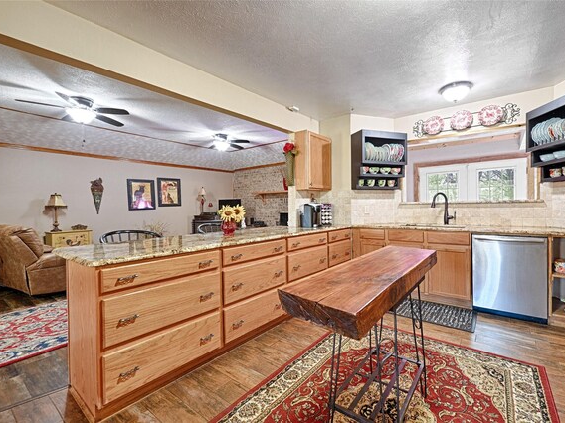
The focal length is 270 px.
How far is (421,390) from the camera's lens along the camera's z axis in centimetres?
168

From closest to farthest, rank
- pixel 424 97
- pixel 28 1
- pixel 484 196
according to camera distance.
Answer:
1. pixel 28 1
2. pixel 424 97
3. pixel 484 196

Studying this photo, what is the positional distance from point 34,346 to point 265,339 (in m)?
2.10

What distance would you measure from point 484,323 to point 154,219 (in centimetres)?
736

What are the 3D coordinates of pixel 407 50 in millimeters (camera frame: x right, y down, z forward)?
(1131, -1458, 2361)

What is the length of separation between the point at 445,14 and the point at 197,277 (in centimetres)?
266

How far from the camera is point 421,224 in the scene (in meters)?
3.80

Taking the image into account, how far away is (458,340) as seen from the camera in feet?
7.65

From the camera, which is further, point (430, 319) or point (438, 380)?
point (430, 319)

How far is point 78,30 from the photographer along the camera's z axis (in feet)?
6.43

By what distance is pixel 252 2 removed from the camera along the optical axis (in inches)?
71.9

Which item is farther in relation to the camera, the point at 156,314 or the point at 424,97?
the point at 424,97

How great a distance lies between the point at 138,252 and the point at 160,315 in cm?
44

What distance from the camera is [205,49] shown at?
2.37 meters

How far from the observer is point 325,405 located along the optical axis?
161 centimetres

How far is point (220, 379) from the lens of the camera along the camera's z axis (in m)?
1.93

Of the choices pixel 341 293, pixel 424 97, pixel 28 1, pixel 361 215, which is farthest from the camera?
pixel 361 215

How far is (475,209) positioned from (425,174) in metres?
1.95

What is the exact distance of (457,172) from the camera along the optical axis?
5.08m

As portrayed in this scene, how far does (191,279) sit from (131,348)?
522 millimetres

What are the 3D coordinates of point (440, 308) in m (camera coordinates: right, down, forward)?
(1.88, 1.15, 3.09)

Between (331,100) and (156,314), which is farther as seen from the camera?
(331,100)

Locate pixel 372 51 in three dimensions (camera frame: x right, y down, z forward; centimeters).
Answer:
(82, -146, 238)
